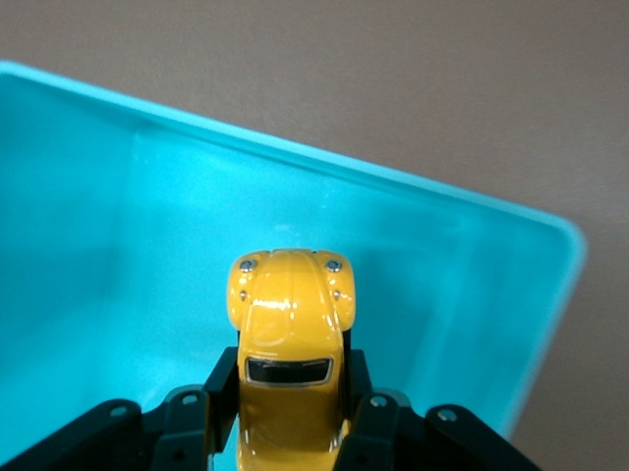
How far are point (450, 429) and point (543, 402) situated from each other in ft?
0.676

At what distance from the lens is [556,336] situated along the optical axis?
25.1cm

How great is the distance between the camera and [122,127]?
222 millimetres

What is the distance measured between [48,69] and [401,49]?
0.222 metres

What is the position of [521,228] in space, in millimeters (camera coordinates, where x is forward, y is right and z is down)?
(240, 129, -7)

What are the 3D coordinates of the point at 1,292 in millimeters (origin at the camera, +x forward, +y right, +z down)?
(167, -140, 24)

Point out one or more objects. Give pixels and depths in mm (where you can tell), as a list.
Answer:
- yellow beetle car (291, 324): 135 mm
- brown table (393, 88): 230 mm
- turquoise bin (550, 293)

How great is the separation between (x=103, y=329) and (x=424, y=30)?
27.9 centimetres

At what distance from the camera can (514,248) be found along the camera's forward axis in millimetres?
242

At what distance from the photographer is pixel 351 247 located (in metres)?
0.249

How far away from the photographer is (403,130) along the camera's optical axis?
9.20 inches

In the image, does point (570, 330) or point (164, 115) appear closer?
point (164, 115)

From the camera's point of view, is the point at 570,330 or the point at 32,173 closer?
the point at 32,173

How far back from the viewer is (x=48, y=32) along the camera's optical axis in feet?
0.771

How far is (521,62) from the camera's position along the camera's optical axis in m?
0.223

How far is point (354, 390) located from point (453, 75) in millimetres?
192

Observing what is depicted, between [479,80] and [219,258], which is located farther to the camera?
[219,258]

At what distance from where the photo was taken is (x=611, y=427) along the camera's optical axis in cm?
26.0
